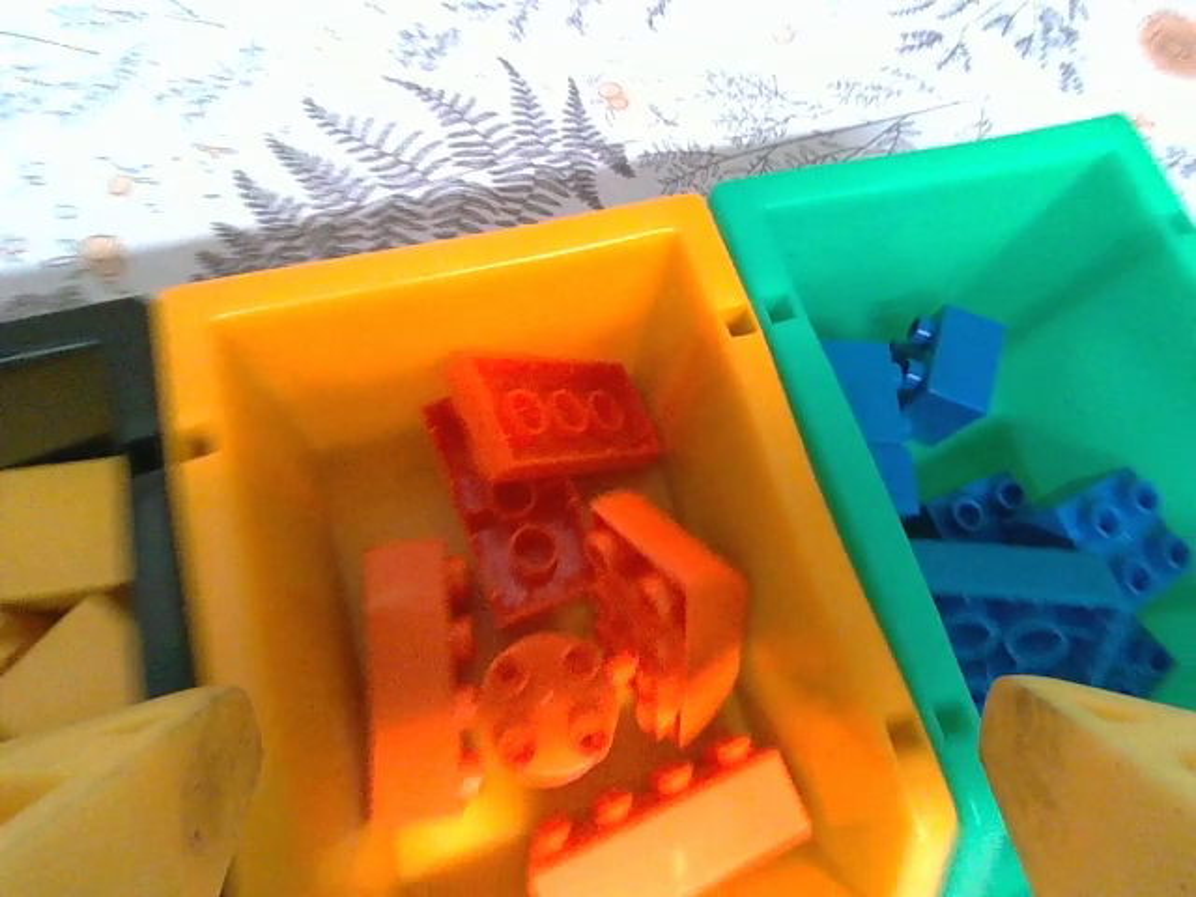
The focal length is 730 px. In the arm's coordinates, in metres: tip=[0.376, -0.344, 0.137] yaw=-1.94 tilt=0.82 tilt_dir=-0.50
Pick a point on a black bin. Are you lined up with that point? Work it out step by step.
Black bin: at (75, 384)
Where the gripper would land if it went straight down: (571, 720)
Offset right in the image ≈ -0.106 m
Offset up in the image ≈ 0.065 m
Image right, in the arm's axes = (cos(yaw), sin(yaw)) = (cos(-1.94), sin(-1.94)) = (-0.361, -0.933)
Image up, in the arm's axes = (-sin(yaw), cos(yaw)) = (0.933, -0.361)
Move = offset right × image right + offset up × image up = -0.106 × (-0.361, -0.933) + 0.065 × (0.933, -0.361) = (0.099, 0.075) m
New position = tip + move = (0.376, -0.344) + (0.099, 0.075) = (0.475, -0.269) m
Length of the move = √(0.099² + 0.075²) = 0.124 m
Lined up (within 0.02 m)? 0.124 ≥ 0.02, so no
